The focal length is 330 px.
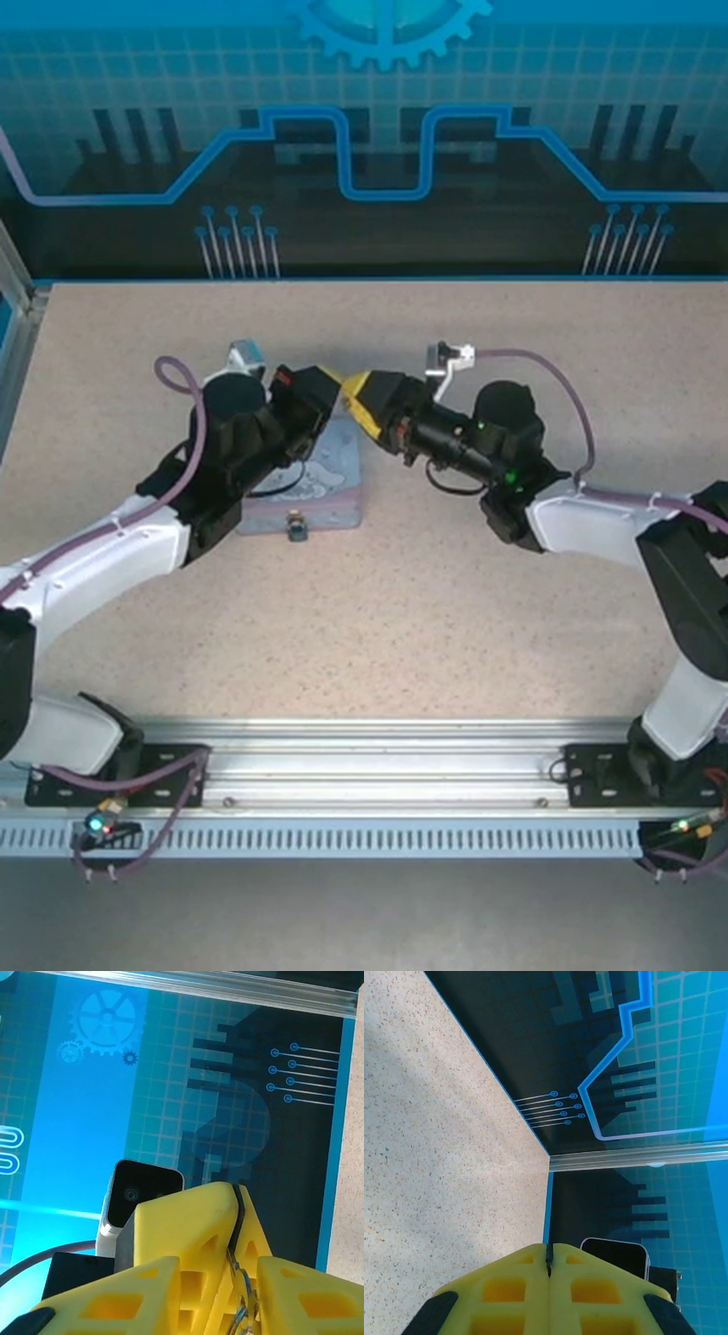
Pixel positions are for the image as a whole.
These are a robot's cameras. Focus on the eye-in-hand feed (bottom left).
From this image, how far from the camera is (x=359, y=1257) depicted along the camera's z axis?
18.15 inches

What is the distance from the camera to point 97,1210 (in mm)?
680

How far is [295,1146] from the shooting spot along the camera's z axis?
26.19 inches

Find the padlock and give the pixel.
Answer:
(237,1315)

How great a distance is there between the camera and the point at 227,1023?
0.680 metres

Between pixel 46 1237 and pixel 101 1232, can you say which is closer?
pixel 101 1232

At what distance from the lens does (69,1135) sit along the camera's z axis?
68.9cm

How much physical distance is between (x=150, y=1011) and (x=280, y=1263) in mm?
694

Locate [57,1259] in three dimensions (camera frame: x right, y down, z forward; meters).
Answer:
(-0.055, 0.047, 0.152)

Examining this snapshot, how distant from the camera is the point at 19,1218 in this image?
0.685 metres

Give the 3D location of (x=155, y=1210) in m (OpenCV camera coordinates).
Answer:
(-0.009, 0.019, 0.113)

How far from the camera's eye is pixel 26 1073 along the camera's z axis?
69.9 centimetres

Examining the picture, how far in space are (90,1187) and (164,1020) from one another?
1.222 feet

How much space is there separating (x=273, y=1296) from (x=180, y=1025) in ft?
2.242

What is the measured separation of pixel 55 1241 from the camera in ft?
2.234

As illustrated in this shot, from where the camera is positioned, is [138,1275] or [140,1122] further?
[140,1122]

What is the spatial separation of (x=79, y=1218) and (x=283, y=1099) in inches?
18.84
